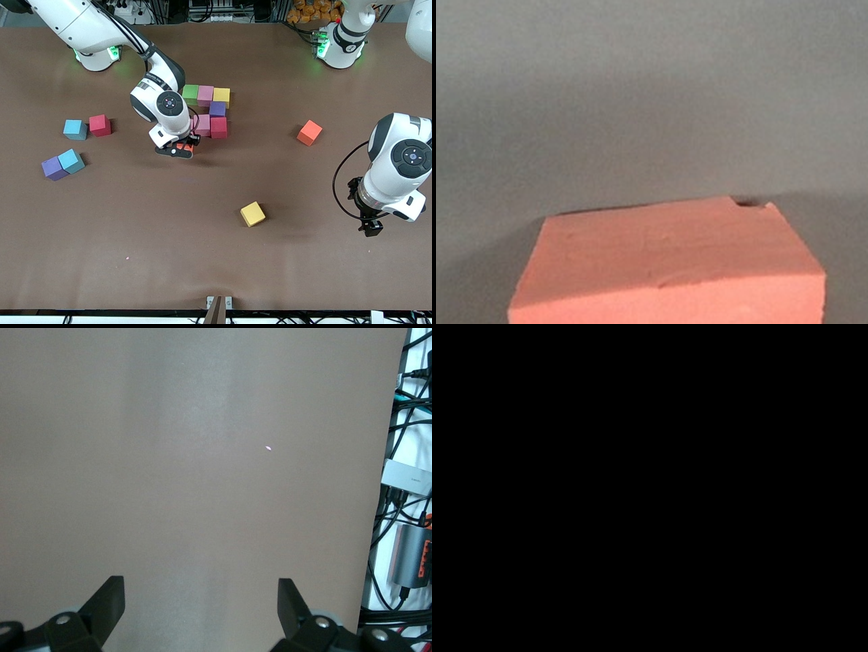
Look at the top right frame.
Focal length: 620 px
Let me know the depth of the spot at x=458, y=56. 16.6 centimeters from the camera.
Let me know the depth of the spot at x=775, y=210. 16.4 centimeters from the camera.
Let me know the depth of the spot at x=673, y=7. 16.1 centimeters from the camera.
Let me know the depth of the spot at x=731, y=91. 16.6 centimeters from the camera.
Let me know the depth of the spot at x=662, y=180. 17.3 centimeters from the camera.
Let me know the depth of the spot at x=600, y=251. 14.4 centimeters from the camera.
